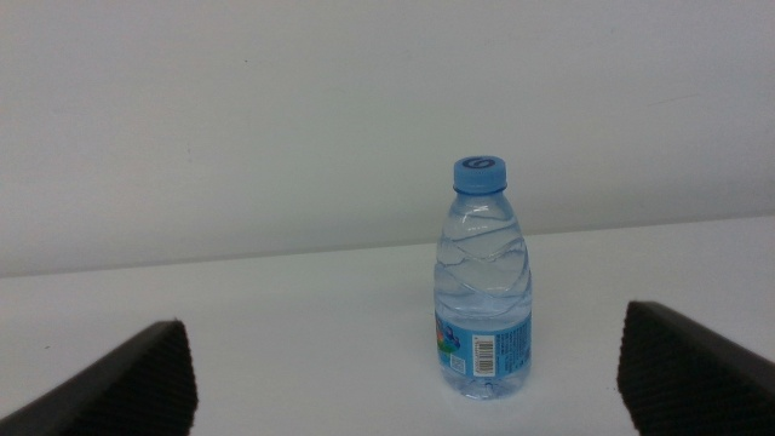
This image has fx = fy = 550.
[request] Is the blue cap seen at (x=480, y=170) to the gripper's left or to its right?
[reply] From what I can see, right.
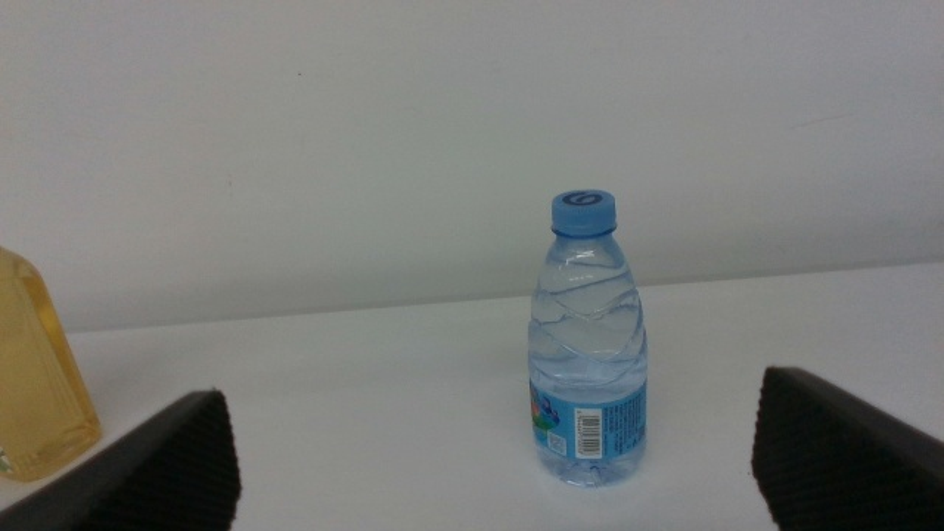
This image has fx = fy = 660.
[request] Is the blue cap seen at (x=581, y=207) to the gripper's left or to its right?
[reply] From what I can see, right.
